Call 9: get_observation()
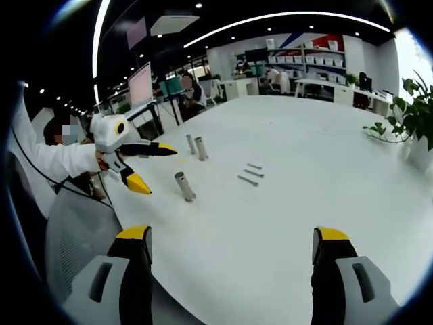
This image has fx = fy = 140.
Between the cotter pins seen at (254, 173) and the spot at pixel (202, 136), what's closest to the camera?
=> The cotter pins seen at (254, 173), it seems.
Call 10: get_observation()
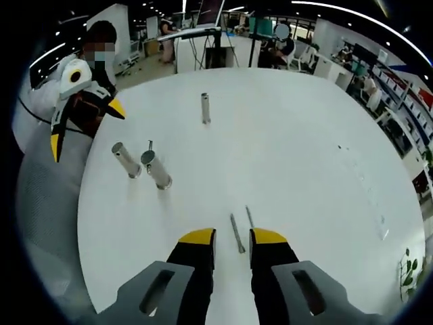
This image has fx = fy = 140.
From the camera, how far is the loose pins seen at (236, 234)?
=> It's about 16.4 centimetres away.
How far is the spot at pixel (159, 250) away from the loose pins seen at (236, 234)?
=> About 10.2 centimetres, straight-line.
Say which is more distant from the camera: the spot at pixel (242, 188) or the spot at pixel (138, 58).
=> Probably the spot at pixel (138, 58).
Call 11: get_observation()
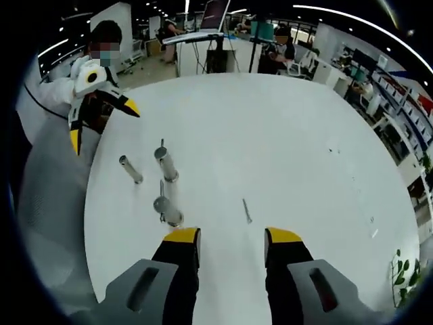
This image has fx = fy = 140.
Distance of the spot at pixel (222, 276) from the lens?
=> The spot at pixel (222, 276) sits about 14.9 centimetres away.
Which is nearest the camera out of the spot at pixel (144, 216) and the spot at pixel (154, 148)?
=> The nearer one is the spot at pixel (144, 216).
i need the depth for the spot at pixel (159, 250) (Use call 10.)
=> The spot at pixel (159, 250) sits about 14.5 centimetres away.
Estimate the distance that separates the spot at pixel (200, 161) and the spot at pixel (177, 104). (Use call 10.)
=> About 19.0 centimetres apart.
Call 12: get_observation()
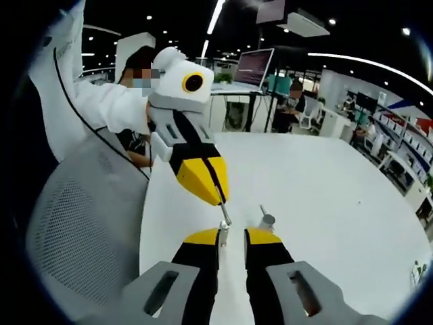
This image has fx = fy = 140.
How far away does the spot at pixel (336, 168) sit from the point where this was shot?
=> 45.3 centimetres from the camera.
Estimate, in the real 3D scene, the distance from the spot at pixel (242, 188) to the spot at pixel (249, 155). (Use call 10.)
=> Somewhere around 6.1 centimetres.
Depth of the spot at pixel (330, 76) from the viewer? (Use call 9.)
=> Around 302.3 centimetres.
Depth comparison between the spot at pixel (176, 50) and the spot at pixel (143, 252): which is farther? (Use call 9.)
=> Farther: the spot at pixel (176, 50)
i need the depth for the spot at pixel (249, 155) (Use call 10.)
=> 23.4 centimetres.
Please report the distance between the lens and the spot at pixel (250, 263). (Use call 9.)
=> 16.4 centimetres.
